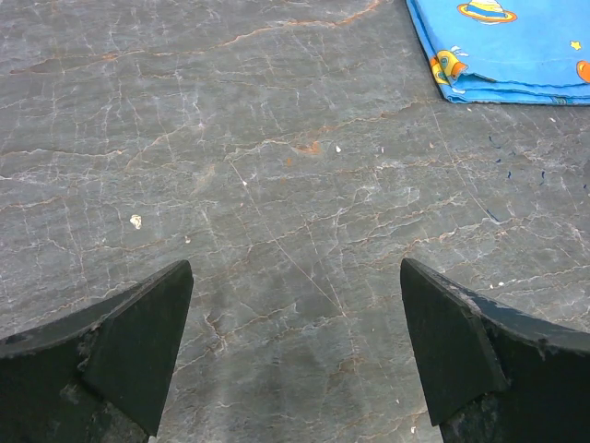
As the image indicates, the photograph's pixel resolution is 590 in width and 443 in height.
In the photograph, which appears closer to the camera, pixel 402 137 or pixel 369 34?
pixel 402 137

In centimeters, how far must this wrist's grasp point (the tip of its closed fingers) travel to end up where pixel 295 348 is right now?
6.4

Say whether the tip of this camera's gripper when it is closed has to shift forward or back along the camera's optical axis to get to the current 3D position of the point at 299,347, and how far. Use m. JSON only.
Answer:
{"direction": "forward", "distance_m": 0.042}

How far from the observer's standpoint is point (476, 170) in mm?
263

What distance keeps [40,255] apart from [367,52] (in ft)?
0.96

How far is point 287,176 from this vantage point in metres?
0.24

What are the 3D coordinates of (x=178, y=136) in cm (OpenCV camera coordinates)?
(-8.6, -6.0, 25.4)

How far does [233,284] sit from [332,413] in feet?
0.28

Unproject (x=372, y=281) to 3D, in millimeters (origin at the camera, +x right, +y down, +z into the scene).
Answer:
(43, 36, 213)

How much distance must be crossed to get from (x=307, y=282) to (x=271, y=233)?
3.8 centimetres

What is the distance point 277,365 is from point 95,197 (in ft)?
0.50

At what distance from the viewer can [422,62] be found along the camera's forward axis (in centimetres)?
31.8

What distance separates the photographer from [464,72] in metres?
0.28

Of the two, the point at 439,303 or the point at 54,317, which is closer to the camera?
the point at 439,303

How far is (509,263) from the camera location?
22.8cm

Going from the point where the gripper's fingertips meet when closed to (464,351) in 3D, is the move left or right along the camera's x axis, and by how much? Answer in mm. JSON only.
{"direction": "right", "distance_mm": 44}

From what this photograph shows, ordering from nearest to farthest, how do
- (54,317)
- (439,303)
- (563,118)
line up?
(439,303) → (54,317) → (563,118)

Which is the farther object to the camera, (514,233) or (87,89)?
(87,89)

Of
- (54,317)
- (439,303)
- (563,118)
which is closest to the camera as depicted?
(439,303)

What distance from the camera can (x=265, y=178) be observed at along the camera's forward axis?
0.796ft

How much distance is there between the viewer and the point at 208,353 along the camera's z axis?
18.6 centimetres

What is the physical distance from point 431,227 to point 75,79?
28.3cm

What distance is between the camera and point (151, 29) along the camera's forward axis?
1.006ft

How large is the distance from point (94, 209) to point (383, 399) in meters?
0.20

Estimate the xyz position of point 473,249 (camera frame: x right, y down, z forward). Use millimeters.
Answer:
(111, 19, 230)

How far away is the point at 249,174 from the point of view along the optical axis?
243 millimetres

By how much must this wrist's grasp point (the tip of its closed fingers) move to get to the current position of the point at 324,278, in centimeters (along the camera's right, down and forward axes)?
(1.7, 1.5, 6.3)
